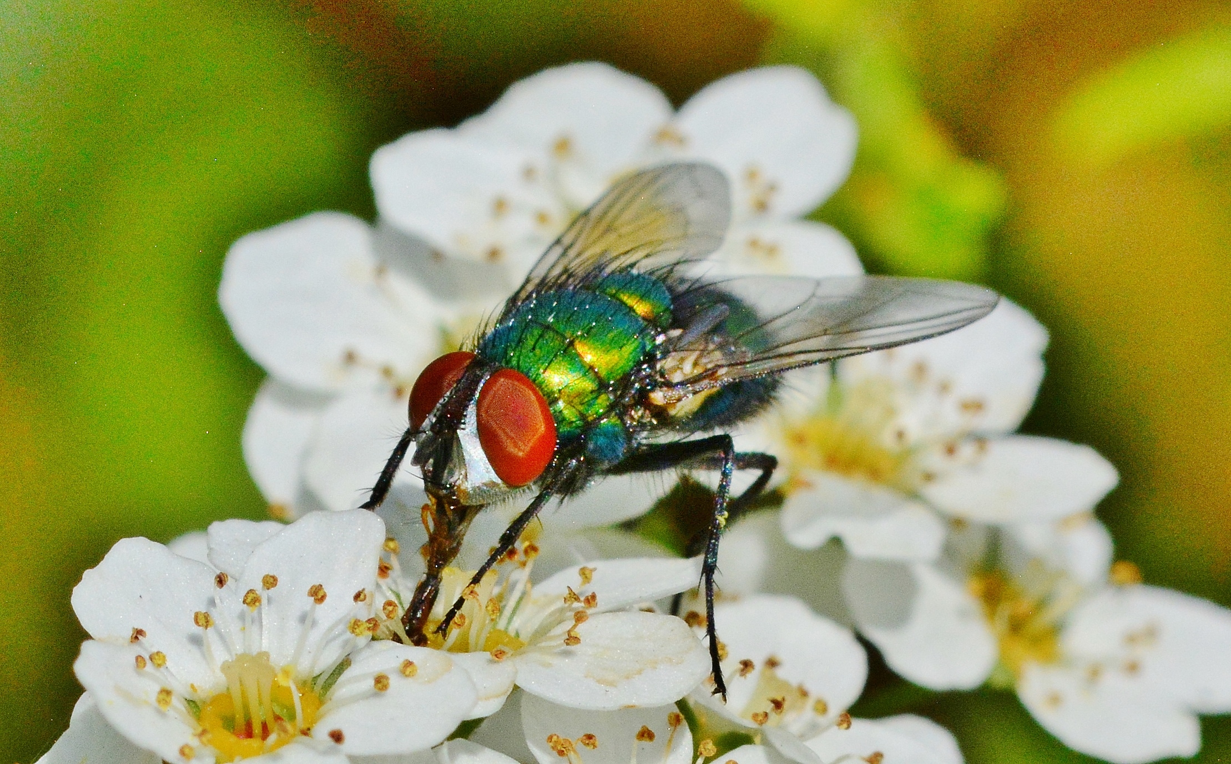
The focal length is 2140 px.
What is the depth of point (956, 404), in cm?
4.4
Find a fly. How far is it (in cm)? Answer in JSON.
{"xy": [634, 370], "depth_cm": 3.6}
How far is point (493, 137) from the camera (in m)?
0.047
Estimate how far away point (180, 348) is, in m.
0.046
